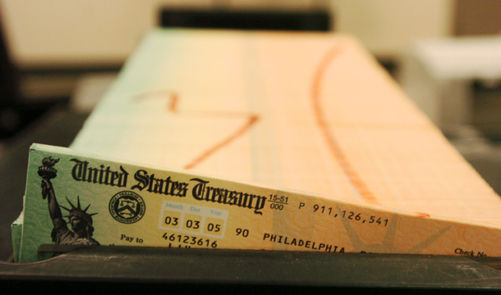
(1) I'd like the distance from the camera to the point at (132, 247). (Unit: cm) No need to be exact.
Solution: 20 cm
(2) Looking at this photo, what's the depth of the month day year label in cm? No need to be exact.
Solution: 20 cm
(3) How much greater is the camera distance to the point at (314, 161) than to the point at (48, 251) in cm? No need to be exact.
Solution: 6 cm
